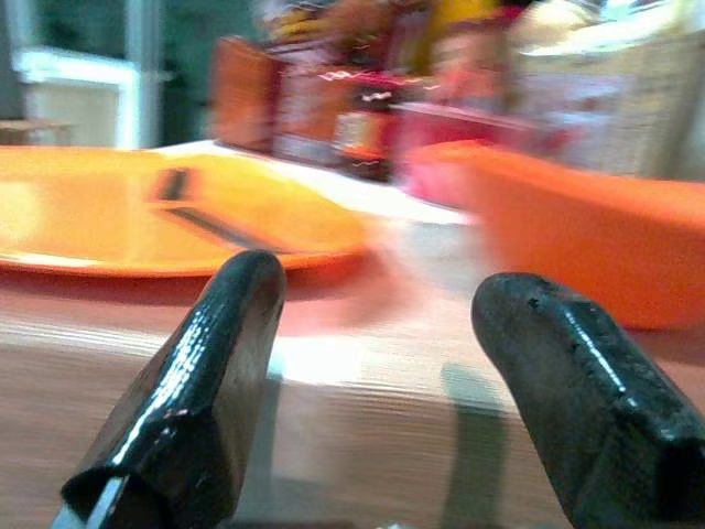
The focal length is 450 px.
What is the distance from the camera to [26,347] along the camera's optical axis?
4.74 inches

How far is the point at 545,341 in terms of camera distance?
0.08 meters

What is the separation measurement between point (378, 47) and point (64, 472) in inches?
19.85

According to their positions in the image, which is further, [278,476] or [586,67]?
[586,67]

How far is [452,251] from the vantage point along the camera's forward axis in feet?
0.89

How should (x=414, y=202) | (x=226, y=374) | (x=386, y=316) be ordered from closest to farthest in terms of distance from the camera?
(x=226, y=374), (x=386, y=316), (x=414, y=202)

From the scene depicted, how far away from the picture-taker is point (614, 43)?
42.4cm

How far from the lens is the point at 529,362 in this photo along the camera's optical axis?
8.2 cm

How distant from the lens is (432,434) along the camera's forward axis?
0.423ft

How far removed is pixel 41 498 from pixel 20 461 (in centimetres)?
1.4

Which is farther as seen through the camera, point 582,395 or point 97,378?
point 97,378

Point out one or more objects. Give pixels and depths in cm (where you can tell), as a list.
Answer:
- bowl (573, 225)
- plate (142, 216): 22.1 cm

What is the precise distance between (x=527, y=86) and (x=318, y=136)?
0.24 metres

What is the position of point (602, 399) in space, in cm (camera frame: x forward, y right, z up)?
(6.2, 3.4, -1.9)

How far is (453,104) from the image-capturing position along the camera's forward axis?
433 mm

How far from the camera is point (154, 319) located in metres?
0.13

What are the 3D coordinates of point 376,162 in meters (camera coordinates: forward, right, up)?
(0.501, 0.019, 0.111)

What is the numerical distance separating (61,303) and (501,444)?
13.9cm
